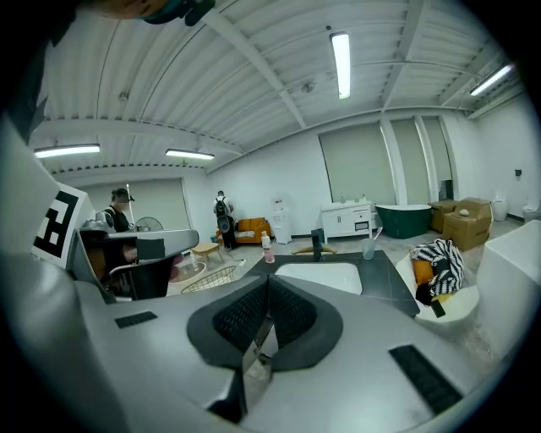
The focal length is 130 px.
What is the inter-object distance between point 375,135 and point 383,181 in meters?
1.033

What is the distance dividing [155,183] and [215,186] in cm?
198.9

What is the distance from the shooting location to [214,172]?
4.279 m

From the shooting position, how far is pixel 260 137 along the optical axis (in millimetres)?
3002

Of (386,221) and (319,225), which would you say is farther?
(319,225)

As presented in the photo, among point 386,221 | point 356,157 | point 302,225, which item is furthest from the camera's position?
point 302,225

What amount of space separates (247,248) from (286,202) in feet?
5.167

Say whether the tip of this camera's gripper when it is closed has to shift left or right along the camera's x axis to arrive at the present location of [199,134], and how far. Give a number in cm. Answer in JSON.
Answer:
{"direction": "left", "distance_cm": 146.7}

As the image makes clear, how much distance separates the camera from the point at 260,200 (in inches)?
143.05

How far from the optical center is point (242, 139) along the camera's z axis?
2.907m

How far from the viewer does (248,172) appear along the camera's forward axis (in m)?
3.657

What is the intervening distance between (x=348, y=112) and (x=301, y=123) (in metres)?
1.084

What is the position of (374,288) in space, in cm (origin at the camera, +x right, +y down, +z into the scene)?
(40.1, 28.9, 36.6)

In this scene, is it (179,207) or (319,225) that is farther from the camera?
(179,207)

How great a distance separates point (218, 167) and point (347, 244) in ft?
13.973

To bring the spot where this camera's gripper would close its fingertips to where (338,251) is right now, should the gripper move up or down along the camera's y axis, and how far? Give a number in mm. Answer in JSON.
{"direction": "down", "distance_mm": 637}

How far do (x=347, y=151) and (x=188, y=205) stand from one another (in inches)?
188.04

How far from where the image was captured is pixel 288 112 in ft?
7.037

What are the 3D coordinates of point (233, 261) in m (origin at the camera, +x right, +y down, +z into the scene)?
(-0.771, 1.003, 2.507)

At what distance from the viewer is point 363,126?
2.144m

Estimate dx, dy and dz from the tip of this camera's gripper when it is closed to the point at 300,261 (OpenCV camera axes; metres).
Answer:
(0.191, 0.244, 0.641)

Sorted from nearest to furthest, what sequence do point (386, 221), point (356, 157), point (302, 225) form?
1. point (386, 221)
2. point (356, 157)
3. point (302, 225)

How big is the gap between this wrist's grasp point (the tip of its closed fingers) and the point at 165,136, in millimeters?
2778

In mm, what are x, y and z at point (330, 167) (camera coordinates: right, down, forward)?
(1383, -1074, 2665)

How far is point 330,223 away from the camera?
2419 millimetres

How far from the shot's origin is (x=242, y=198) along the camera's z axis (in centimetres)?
390.9

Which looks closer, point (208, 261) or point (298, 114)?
point (298, 114)
